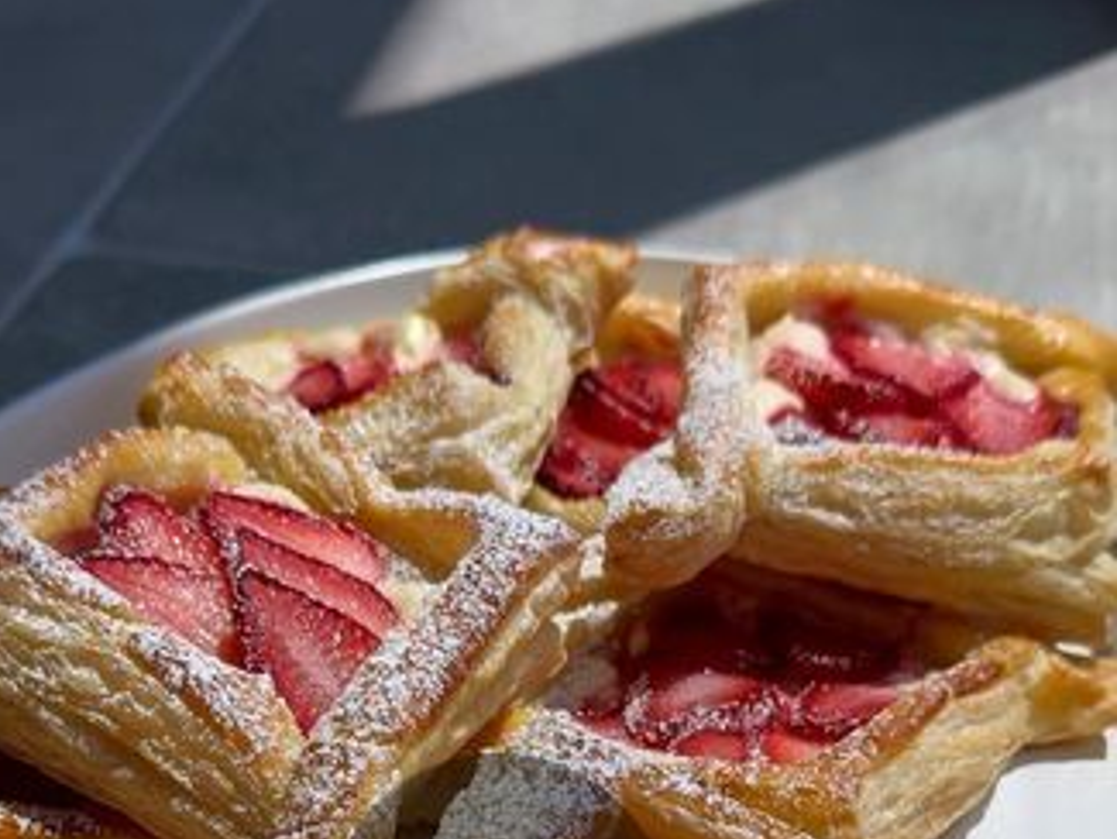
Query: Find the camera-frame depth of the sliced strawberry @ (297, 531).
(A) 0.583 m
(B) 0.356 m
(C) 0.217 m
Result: A
